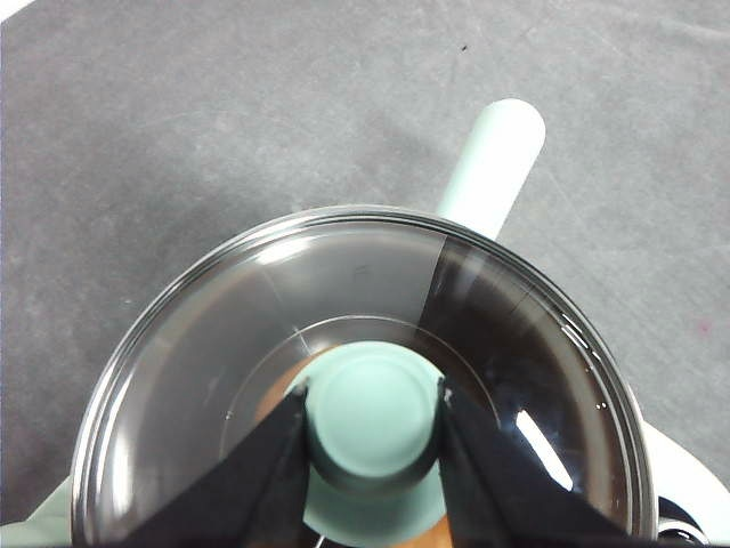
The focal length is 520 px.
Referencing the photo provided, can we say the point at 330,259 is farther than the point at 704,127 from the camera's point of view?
No

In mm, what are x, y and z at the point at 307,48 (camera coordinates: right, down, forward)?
(-50, -170, 393)

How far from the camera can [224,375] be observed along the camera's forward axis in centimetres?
17.5

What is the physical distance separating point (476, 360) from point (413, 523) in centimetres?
7.7

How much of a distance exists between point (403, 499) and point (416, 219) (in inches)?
3.72

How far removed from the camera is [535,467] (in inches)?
3.27

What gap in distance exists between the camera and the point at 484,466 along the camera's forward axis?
8.4cm

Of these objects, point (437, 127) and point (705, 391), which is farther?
point (437, 127)

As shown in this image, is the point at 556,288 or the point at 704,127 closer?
the point at 556,288

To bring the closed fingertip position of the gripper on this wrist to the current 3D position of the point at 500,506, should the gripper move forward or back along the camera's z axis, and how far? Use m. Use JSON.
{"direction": "back", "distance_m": 0.048}

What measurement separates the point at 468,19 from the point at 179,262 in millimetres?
287

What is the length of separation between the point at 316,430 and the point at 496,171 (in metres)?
0.150

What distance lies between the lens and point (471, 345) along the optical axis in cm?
18.4

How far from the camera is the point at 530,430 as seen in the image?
17.1 cm

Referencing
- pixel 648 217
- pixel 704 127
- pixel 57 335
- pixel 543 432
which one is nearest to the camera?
pixel 543 432

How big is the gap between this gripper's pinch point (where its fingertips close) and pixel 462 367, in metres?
0.070

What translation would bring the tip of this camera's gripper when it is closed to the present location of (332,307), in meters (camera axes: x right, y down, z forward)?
(-0.016, -0.017, 0.066)

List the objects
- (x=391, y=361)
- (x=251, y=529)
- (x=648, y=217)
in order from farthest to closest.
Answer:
(x=648, y=217)
(x=391, y=361)
(x=251, y=529)

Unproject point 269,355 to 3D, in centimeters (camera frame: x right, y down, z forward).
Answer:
(-3.7, 2.9, 18.4)

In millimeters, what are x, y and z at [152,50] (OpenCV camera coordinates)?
(-164, -165, 385)

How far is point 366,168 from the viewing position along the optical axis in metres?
0.355

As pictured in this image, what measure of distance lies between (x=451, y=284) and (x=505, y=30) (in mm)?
306

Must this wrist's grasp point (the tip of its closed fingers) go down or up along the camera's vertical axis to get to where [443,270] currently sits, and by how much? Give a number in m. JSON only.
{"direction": "up", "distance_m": 0.031}

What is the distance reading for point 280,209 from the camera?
340mm

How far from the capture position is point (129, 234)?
328mm

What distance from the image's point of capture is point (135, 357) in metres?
0.155

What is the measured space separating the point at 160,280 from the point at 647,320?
30.0 centimetres
